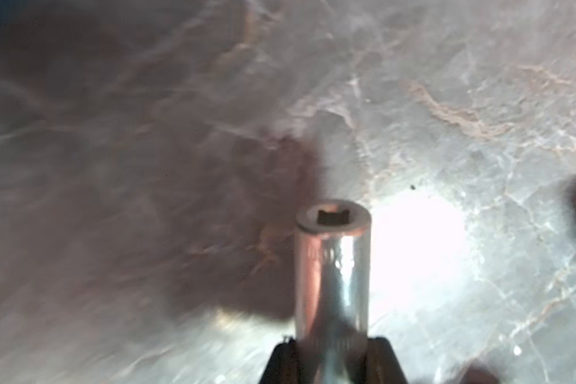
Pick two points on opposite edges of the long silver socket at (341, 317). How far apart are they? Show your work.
Real size ≈ 1.5 cm
Edges: (295, 316), (367, 318)
Size in pixels = √((367 − 295)² + (318 − 316)²) = 72 px
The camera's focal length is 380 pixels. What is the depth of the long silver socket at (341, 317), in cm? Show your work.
Distance from the camera = focal length × real size / size in pixels = 380 × 1.5 / 72 = 7.9 cm
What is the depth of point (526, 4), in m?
0.096
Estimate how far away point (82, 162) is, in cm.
8.9
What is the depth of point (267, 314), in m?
0.106
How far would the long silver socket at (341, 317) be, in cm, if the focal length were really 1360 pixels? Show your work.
Distance from the camera = focal length × real size / size in pixels = 1360 × 1.5 / 72 = 28.3 cm
